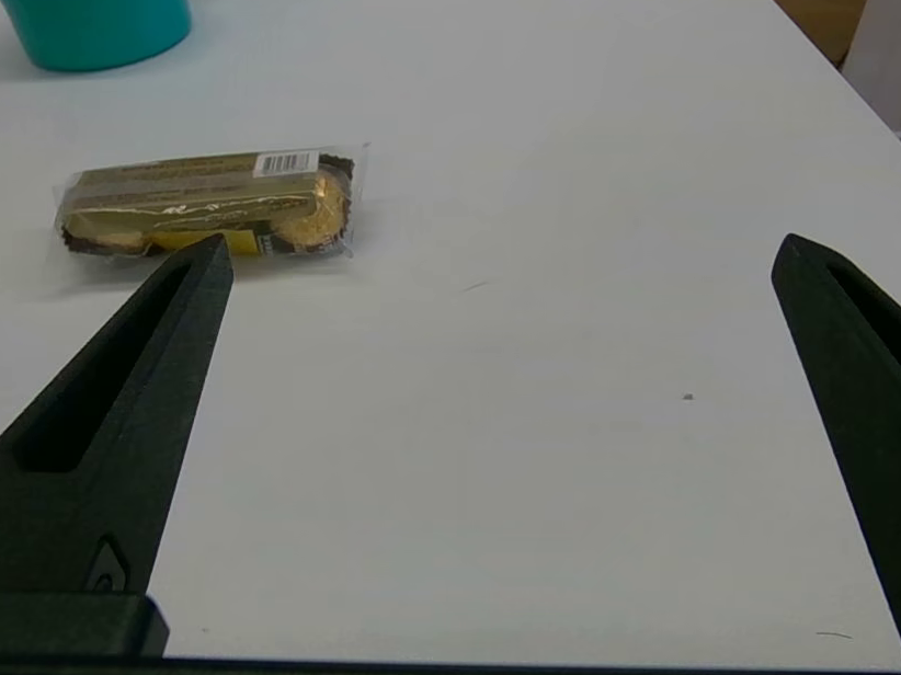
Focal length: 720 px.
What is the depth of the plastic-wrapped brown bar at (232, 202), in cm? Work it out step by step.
Actual size: about 11.7 cm
Edge pixels: (58, 202), (356, 202)
Size in pixels = 356 - 58 = 298 px
Distance = focal length * actual size / size in pixels = 720 * 11.7 / 298 = 28.3 cm
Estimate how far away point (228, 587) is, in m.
0.193
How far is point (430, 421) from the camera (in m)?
0.230
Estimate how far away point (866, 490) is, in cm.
9.6
